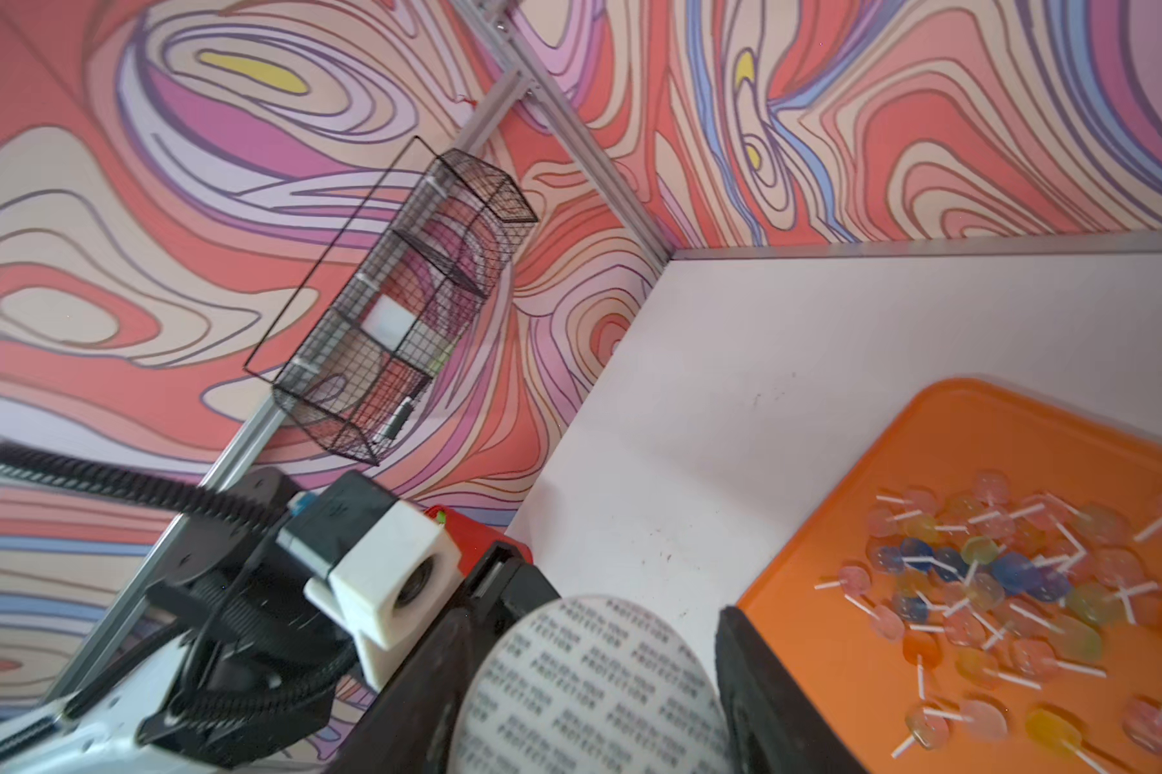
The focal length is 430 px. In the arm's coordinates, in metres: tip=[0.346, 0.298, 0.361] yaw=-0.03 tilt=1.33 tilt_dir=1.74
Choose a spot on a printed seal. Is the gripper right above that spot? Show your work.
Printed seal: at (591, 684)
Spot straight below the gripper: (601, 633)
Error right in the picture ≈ 0.008 m (as if seen from straight overhead; perspective puts the point's pixel left of the landing spot)
Error up in the picture ≈ -0.013 m
Picture right, in the arm's axes = (cos(yaw), sin(yaw)) = (cos(-0.03), sin(-0.03)) = (1.000, -0.030)
Picture up, in the arm's axes = (-sin(yaw), cos(yaw)) = (0.030, 1.000)
Move = error right × picture right + error up × picture up = 0.008 × (1.000, -0.030) + (-0.013) × (0.030, 1.000) = (0.008, -0.013) m
New position = tip + move = (0.346, 0.298) + (0.008, -0.013) = (0.354, 0.285) m
Length of the move = √(0.008² + (-0.013)²) = 0.015 m
Lined up (within 0.02 m)? 0.015 < 0.02, so yes
